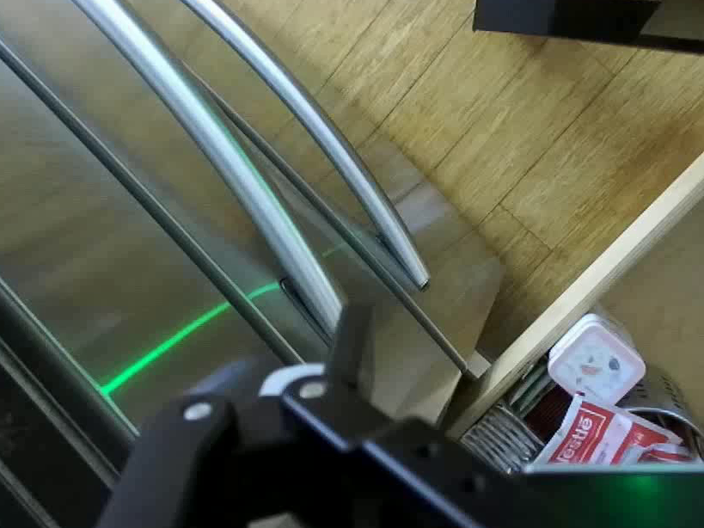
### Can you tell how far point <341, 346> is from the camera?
13.6 cm

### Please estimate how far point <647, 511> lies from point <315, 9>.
126.2 cm

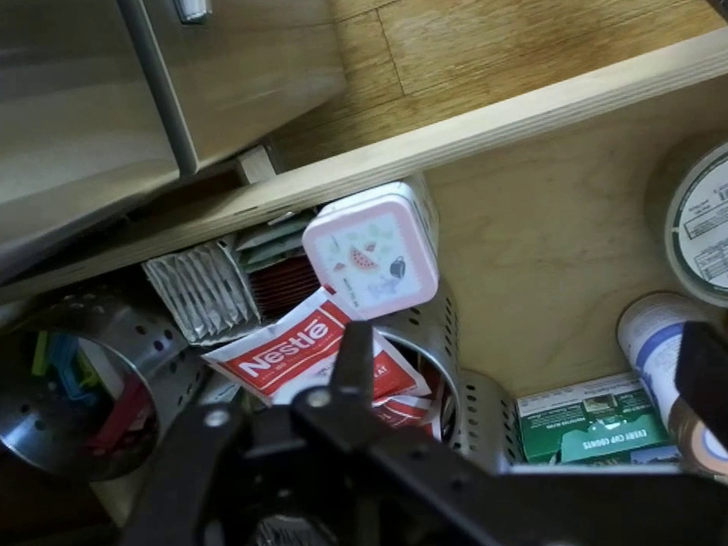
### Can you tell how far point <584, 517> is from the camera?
7.8 cm

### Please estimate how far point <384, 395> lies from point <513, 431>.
15.3 cm

